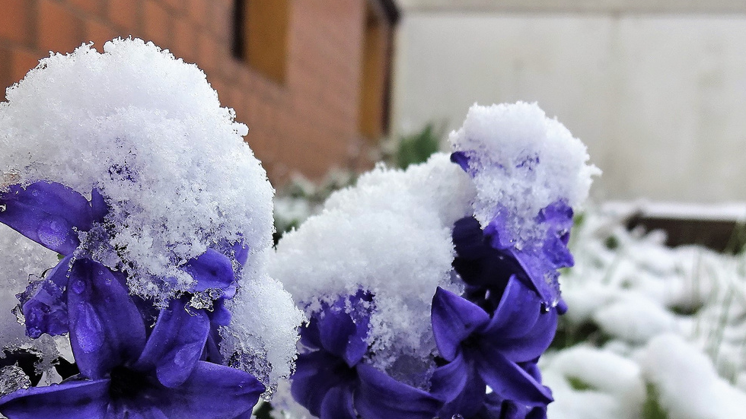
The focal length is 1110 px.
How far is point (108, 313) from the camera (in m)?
0.170
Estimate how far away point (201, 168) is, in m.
0.183
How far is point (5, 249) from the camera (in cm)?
18.6
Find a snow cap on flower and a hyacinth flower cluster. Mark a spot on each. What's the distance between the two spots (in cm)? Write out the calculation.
Snow cap on flower: pixel (135, 157), depth ≈ 17.9 cm
Hyacinth flower cluster: pixel (82, 344), depth ≈ 16.6 cm
Offset in the image plane ≈ 3.1 cm
Depth offset = 17.9 - 16.6 = 1.3 cm
Distance = sqrt(offset in the image plane^2 + depth offset^2) = sqrt(3.1^2 + 1.3^2) = 3.4 cm
